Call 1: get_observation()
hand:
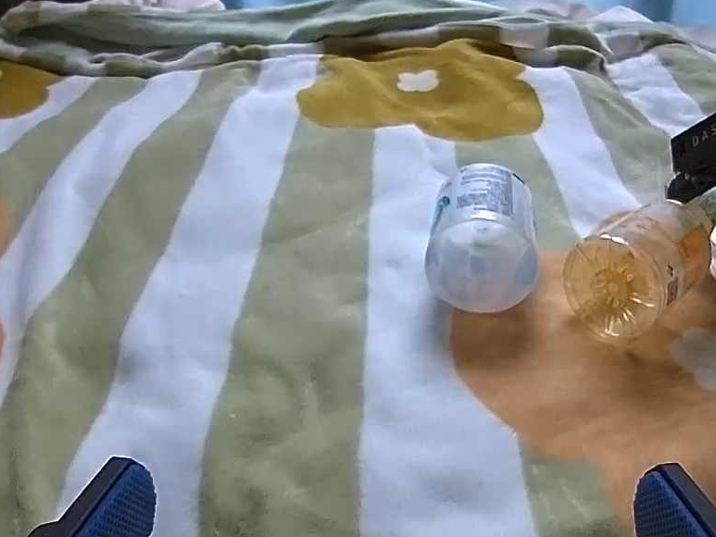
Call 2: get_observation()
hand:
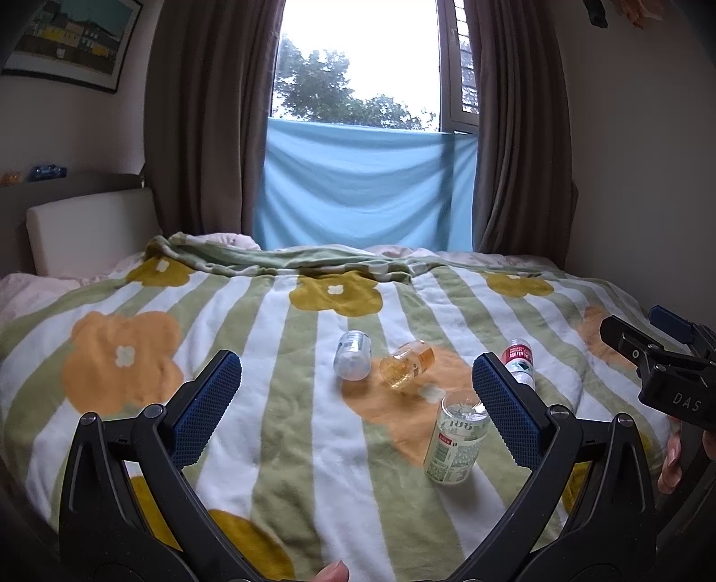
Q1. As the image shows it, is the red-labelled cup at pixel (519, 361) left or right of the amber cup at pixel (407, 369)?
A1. right

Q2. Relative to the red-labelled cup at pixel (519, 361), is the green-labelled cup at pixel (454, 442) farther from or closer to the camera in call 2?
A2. closer

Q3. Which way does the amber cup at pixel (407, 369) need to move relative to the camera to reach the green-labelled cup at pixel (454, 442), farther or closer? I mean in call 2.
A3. closer

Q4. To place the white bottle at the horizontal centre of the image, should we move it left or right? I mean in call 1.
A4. left

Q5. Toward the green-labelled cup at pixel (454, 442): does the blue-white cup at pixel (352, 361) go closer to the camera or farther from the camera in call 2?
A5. closer

